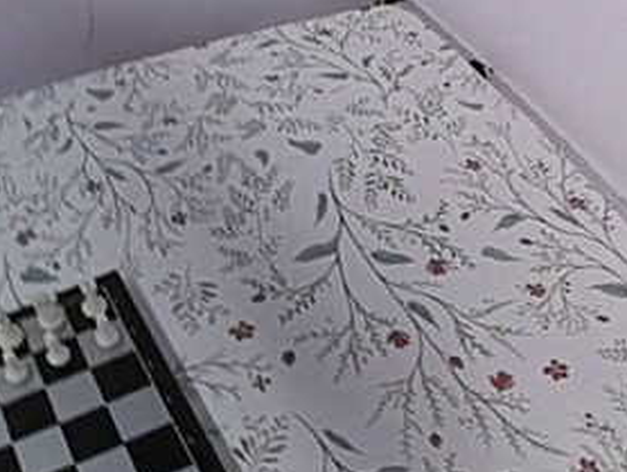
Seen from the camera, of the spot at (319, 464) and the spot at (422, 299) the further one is the spot at (422, 299).
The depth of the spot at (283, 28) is 82.5 centimetres.
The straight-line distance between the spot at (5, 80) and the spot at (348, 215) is 44.9 centimetres.
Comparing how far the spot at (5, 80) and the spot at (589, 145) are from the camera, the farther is the spot at (5, 80).
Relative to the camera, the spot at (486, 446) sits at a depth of 44.7 centimetres.
